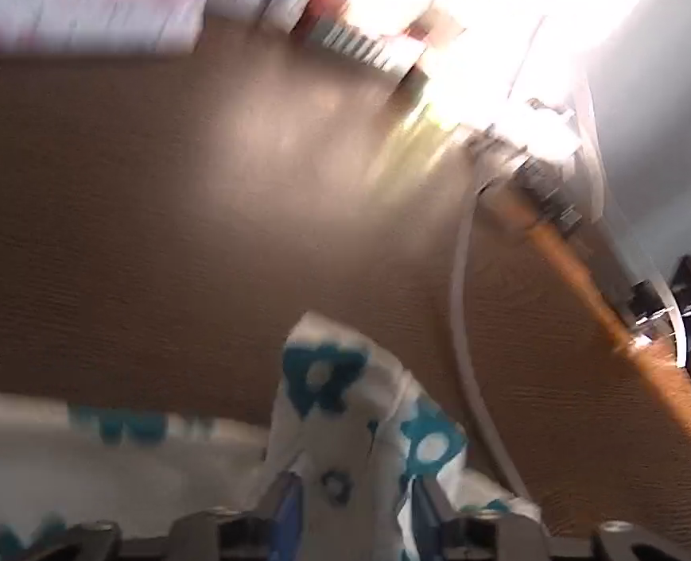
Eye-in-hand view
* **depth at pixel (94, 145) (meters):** 0.264
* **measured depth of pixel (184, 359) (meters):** 0.208
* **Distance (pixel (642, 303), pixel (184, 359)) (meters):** 0.373
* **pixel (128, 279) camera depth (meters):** 0.220
